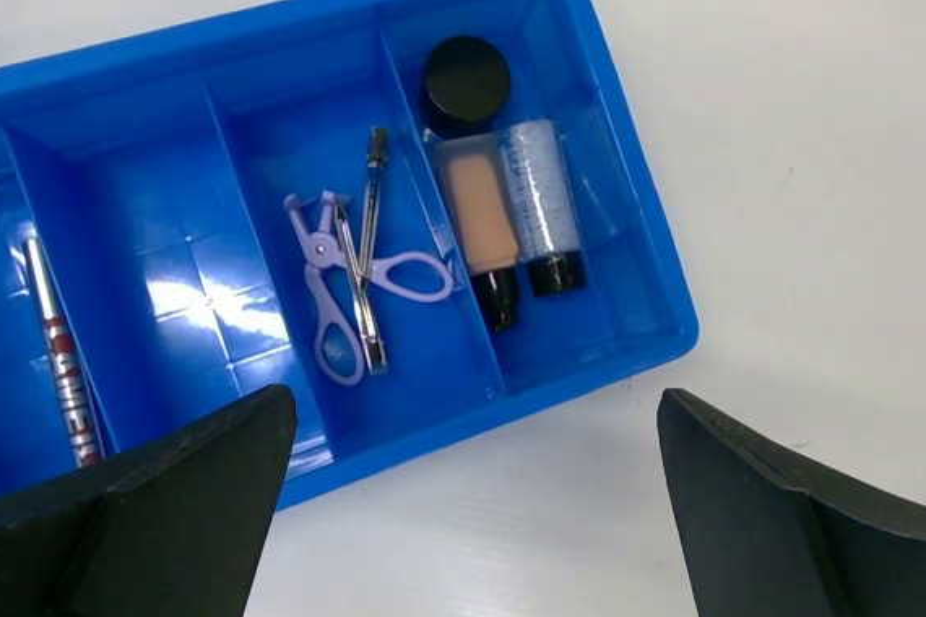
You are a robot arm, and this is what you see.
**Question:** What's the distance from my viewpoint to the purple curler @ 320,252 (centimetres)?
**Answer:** 32.1cm

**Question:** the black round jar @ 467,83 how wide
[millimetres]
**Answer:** 45mm

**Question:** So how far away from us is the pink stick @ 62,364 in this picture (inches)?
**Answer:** 11.9in

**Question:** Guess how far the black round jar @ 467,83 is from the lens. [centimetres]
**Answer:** 32.3cm

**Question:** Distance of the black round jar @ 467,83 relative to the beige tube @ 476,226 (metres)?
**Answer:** 0.073m

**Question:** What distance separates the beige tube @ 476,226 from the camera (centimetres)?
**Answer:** 32.4cm

